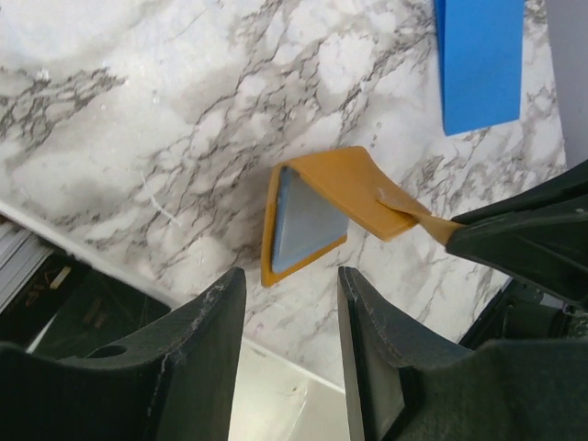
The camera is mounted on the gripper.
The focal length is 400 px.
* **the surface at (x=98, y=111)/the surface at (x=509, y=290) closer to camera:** The surface at (x=98, y=111).
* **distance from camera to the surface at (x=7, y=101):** 19.6 cm.
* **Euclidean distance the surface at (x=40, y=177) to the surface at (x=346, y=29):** 24.1 cm.
